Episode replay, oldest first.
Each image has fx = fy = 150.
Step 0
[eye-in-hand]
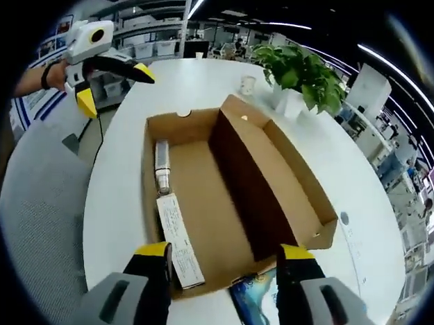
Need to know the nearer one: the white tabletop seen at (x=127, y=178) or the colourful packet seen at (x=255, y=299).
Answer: The colourful packet
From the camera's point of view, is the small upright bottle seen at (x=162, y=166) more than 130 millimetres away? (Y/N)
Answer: Y
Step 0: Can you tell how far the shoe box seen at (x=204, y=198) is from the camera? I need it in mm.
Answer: About 250 millimetres
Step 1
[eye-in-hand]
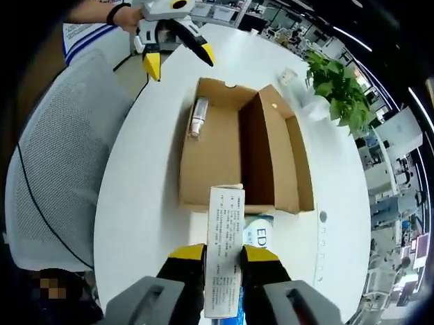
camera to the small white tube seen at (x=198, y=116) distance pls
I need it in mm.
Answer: About 325 millimetres
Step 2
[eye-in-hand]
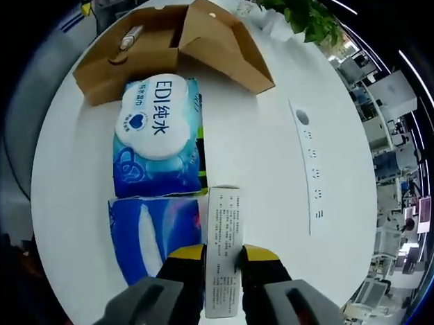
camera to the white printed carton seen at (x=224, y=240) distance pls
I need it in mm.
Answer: About 95 millimetres
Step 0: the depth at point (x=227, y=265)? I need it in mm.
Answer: About 180 millimetres
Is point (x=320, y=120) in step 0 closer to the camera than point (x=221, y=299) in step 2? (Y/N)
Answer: N
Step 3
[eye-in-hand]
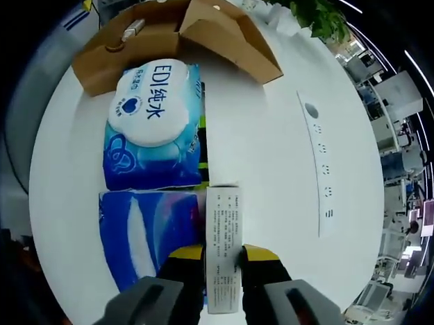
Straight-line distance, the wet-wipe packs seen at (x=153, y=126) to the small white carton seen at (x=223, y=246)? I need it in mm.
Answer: About 104 millimetres
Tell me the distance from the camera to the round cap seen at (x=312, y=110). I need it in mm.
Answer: About 253 millimetres
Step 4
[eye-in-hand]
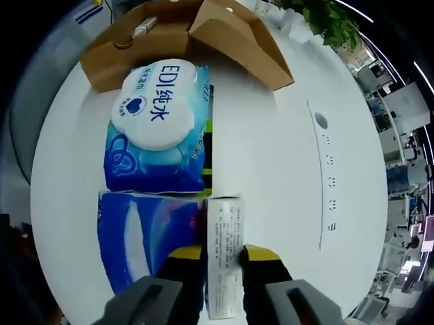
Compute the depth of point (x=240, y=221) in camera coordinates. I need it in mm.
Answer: About 102 millimetres
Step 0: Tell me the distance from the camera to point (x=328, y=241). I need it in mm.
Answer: About 129 millimetres
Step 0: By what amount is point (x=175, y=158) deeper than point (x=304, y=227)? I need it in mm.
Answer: About 127 millimetres
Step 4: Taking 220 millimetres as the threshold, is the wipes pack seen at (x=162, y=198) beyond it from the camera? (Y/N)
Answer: N
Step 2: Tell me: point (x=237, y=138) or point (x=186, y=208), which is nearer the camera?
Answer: Point (x=186, y=208)
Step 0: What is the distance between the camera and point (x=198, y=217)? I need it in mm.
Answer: About 227 millimetres
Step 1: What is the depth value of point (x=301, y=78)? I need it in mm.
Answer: About 743 millimetres
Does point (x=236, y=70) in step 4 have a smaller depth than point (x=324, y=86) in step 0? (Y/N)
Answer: Y
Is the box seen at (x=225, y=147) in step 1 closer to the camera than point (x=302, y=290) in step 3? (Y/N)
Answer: N
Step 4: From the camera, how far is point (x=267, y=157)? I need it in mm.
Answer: About 189 millimetres
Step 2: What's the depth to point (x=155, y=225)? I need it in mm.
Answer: About 111 millimetres
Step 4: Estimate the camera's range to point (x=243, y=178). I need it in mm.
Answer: About 175 millimetres
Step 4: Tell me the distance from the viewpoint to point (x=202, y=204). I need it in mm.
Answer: About 118 millimetres
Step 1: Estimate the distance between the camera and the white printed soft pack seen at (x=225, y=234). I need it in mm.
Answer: About 99 millimetres
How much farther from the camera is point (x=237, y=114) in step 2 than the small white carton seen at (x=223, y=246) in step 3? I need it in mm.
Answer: 138 millimetres
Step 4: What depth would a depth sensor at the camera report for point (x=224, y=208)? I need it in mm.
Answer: About 104 millimetres
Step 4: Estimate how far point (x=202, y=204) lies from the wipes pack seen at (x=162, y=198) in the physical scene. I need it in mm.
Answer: About 34 millimetres
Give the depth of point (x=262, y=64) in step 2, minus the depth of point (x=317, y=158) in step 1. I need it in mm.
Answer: -213 millimetres
